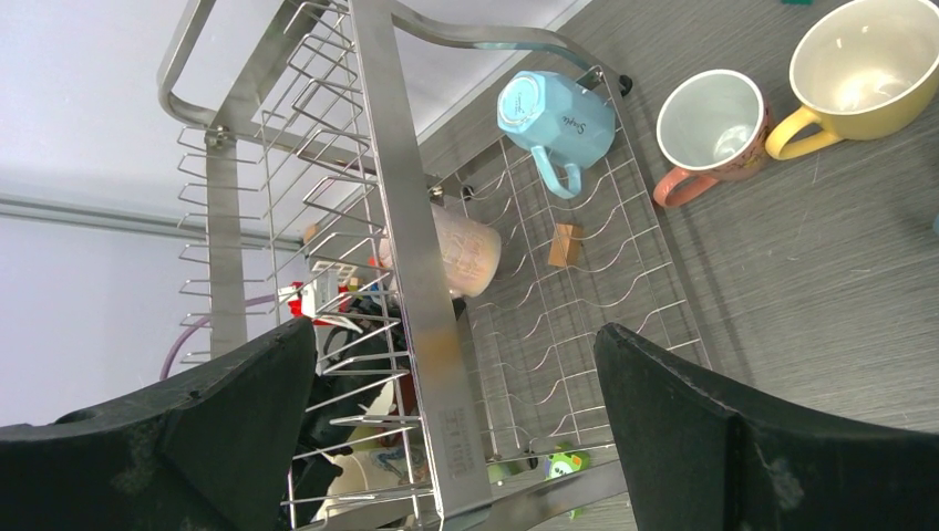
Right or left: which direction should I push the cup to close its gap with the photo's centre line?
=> Left.
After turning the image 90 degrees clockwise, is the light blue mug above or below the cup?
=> Above.
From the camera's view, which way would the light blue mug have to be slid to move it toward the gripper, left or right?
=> Left.
